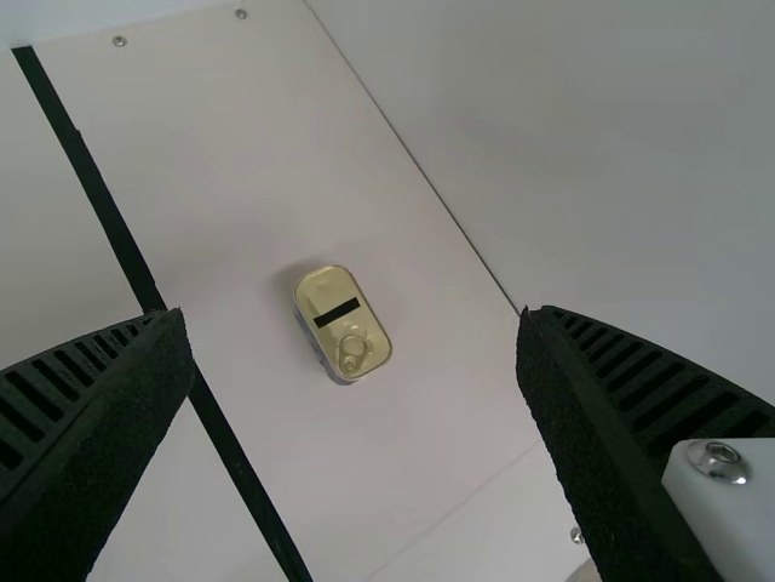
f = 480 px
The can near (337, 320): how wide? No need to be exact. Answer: approx. 6 cm
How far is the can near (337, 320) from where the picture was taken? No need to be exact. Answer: approx. 41 cm
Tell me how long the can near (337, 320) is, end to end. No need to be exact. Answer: approx. 10 cm
